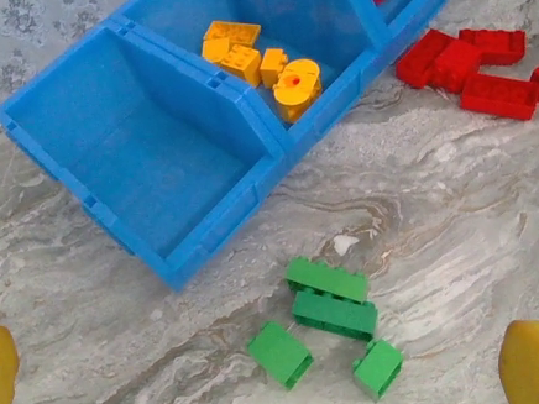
quick one: does the green lego near [284, 358] move right or left to get to the small green brick near [378, 368]? right
Would going 40 centimetres forward leave the gripper's fingertips short of the small green brick near [378, 368]? No.
